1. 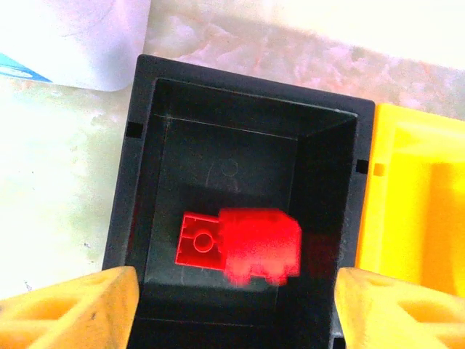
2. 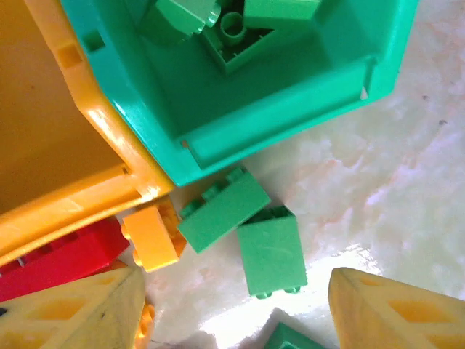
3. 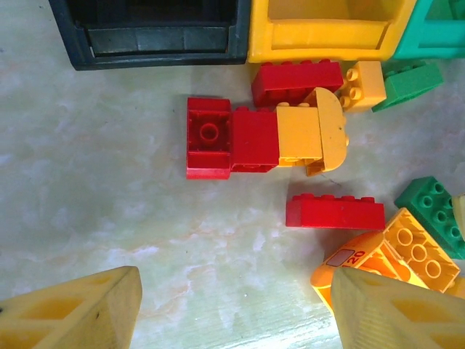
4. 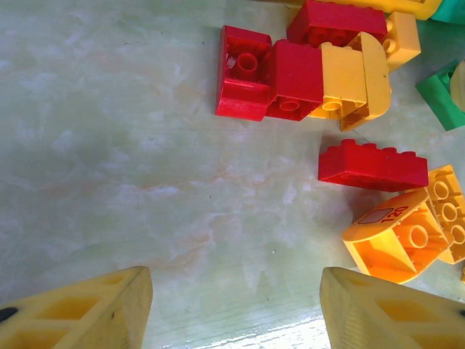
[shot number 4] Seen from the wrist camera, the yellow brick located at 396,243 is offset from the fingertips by 9.1 cm right.
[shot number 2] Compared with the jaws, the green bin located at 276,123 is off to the right.
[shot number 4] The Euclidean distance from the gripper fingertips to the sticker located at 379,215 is 13.1 cm.
